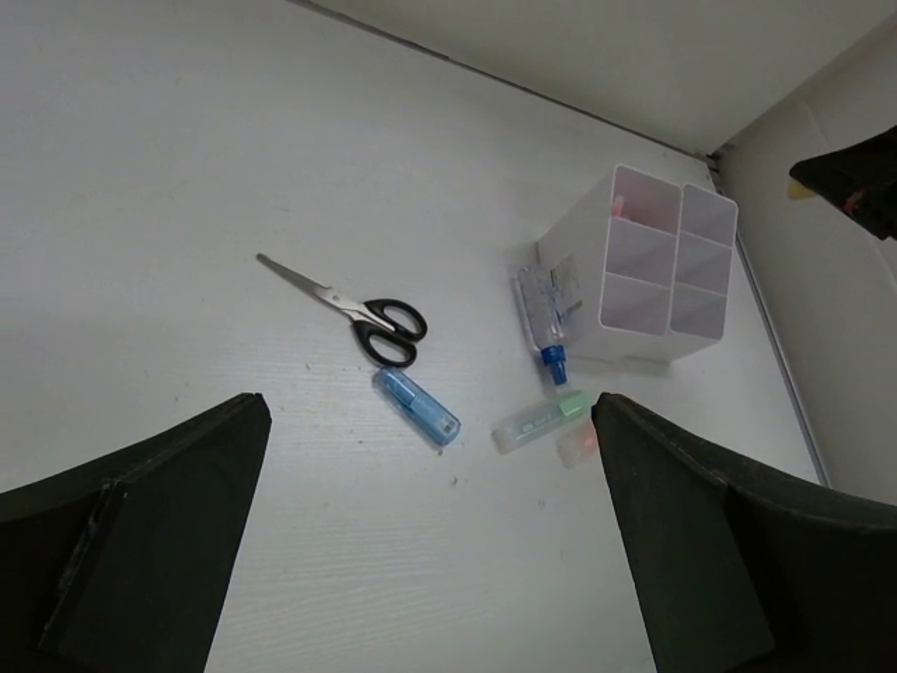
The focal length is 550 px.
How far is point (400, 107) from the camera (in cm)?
60.3
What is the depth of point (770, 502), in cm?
7.4
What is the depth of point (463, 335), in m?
0.523
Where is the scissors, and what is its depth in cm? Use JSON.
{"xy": [372, 323], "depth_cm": 47.2}
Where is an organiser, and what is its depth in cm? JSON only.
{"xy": [637, 258], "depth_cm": 59.1}
